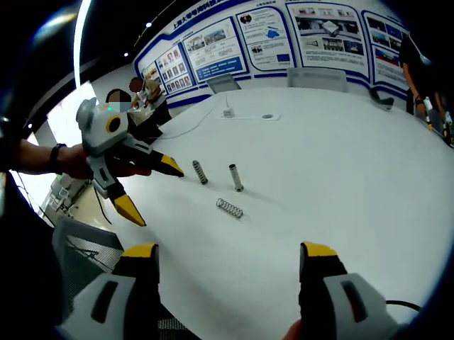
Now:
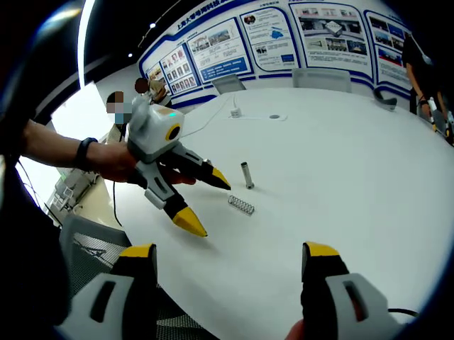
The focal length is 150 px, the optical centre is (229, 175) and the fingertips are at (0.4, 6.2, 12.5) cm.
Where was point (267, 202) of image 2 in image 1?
[258, 204]
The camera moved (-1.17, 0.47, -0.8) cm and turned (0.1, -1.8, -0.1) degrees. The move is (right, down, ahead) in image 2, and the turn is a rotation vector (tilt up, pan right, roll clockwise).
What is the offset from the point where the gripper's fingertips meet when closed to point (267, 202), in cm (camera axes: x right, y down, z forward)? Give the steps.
Same point in image 1: (258, 204)
Lens distortion: small
Corrected for the turn = (258, 204) rotated by (-0.1, 1.8, 0.1) degrees = (263, 205)
Shift in x = 263 - 267 = -4 px, too small to triangulate
Depth ~ 25.3 cm
Right of the camera ~ 6.6 cm
Down from the camera ~ 4.7 cm
From the fingertips = (right, down, depth) - fingertips = (6.6, 4.7, 25.3) - (0.4, 6.2, 12.5) = (6.2, -1.5, 12.8) cm
Between the fingers? no
